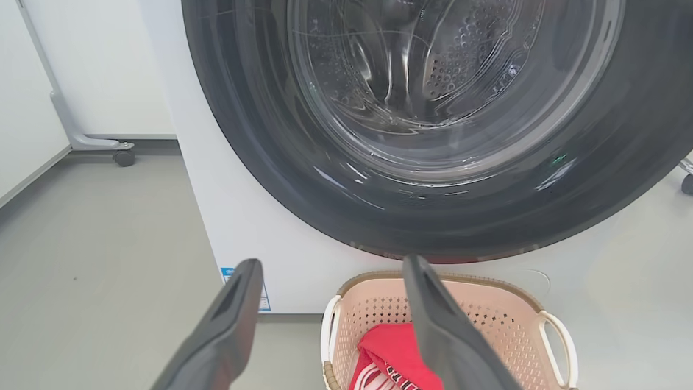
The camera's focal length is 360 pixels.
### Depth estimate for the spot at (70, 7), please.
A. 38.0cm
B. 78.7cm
B

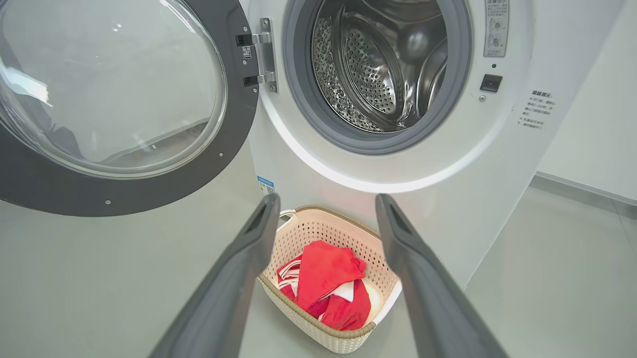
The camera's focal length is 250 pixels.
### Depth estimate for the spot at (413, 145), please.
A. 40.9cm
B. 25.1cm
A

